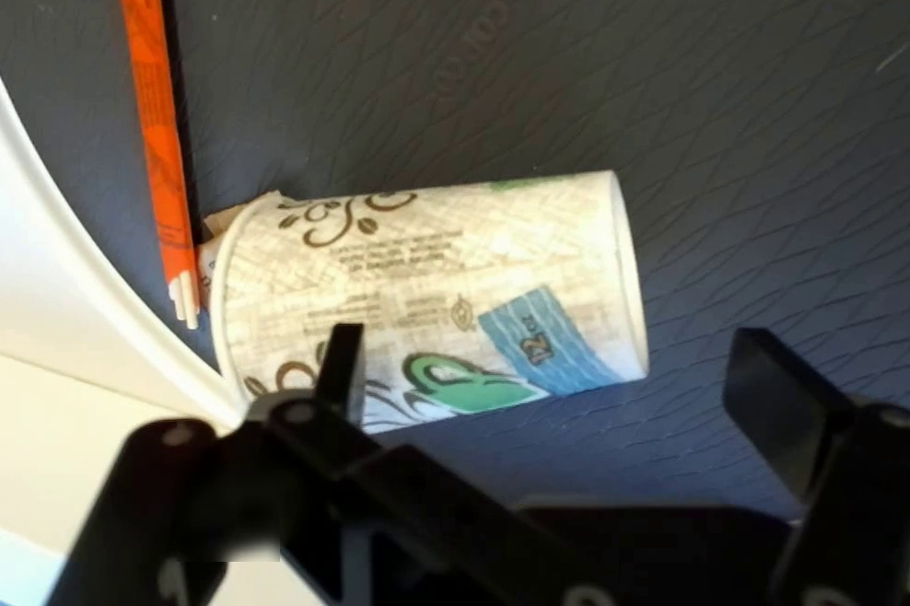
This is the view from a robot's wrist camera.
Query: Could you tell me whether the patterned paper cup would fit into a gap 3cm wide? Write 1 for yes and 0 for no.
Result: 0
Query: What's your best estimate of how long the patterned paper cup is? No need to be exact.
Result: Taking its longest dimension, the patterned paper cup measures about 12cm.
